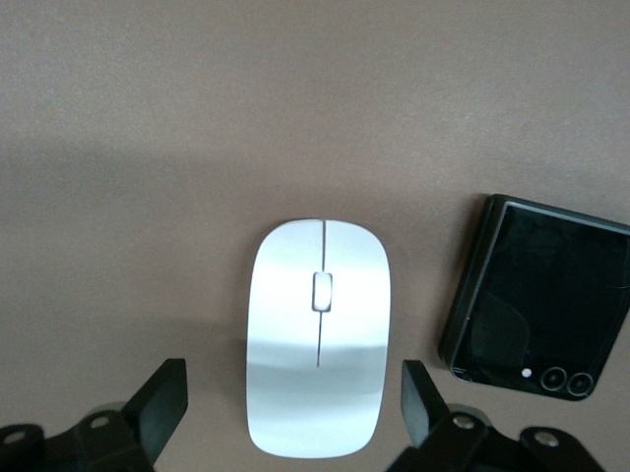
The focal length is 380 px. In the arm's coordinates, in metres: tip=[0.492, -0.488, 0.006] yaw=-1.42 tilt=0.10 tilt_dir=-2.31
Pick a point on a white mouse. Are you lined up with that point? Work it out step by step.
White mouse: at (316, 334)
Going straight down, the gripper lands at: (294, 384)
Offset right in the image ≈ 0.009 m
Offset up in the image ≈ 0.028 m
Image right, in the arm's axes = (cos(yaw), sin(yaw)) = (cos(-1.42), sin(-1.42)) = (0.150, -0.989)
Image up, in the arm's axes = (-sin(yaw), cos(yaw)) = (0.989, 0.150)
Move = offset right * image right + offset up * image up = 0.009 * (0.150, -0.989) + 0.028 * (0.989, 0.150) = (0.029, -0.005) m
New position = tip + move = (0.492, -0.488) + (0.029, -0.005) = (0.521, -0.493) m
Length of the move = sqrt(0.029^2 + (-0.005)^2) = 0.029 m
Lined up (within 0.02 m)? 0.029 >= 0.02, so no
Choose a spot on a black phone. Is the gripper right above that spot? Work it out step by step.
Black phone: at (538, 295)
Going straight down, the gripper lands at: (294, 384)
Offset right in the image ≈ 0.107 m
Offset up in the image ≈ 0.035 m
Image right, in the arm's axes = (cos(yaw), sin(yaw)) = (cos(-1.42), sin(-1.42)) = (0.150, -0.989)
Image up, in the arm's axes = (-sin(yaw), cos(yaw)) = (0.989, 0.150)
Move = offset right * image right + offset up * image up = 0.107 * (0.150, -0.989) + 0.035 * (0.989, 0.150) = (0.051, -0.101) m
New position = tip + move = (0.492, -0.488) + (0.051, -0.101) = (0.543, -0.589) m
Length of the move = sqrt(0.051^2 + (-0.101)^2) = 0.113 m
Lined up (within 0.02 m)? 0.113 >= 0.02, so no
